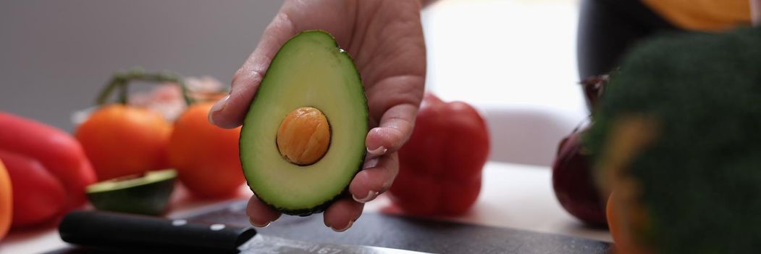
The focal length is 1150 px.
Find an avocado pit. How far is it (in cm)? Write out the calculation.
Position in the image: (303, 136)
Opposite edges: (293, 163), (315, 108)
Size in pixels = sqrt((315 - 293)**2 + (163 - 108)**2) = 59 px
Actual size ~ 3.2 cm
Depth = focal length * actual size / size in pixels = 1150 * 3.2 / 59 = 62.4 cm
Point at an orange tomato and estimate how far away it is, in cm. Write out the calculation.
Position in the image: (124, 140)
Opposite edges: (77, 138), (168, 141)
Size in pixels = sqrt((168 - 77)**2 + (141 - 138)**2) = 91 px
Actual size ~ 7.4 cm
Depth = focal length * actual size / size in pixels = 1150 * 7.4 / 91 = 93.5 cm
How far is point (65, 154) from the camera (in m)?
0.863
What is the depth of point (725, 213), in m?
0.460
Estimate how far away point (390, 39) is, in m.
0.773
